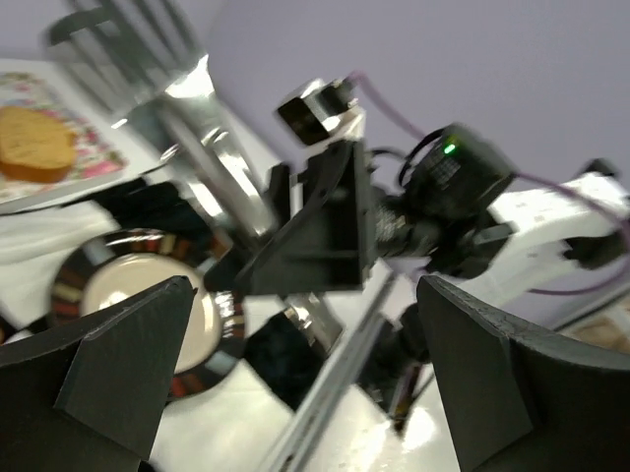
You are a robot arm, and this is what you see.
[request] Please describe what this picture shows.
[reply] Between two dark gripper fingers, the view shows a robot arm with a black gripper near a large metal fork, above a white surface with a dark-rimmed plate and a tray holding a golden-brown item that resembles bread.
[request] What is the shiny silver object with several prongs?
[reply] A metal fork
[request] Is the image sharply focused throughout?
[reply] No, much of the image is blurred, including the fork and the background.
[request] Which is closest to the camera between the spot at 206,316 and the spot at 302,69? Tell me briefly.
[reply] The closer one is the spot at 206,316.
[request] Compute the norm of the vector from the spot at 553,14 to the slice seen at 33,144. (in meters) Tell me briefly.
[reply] Around 0.818 meters.
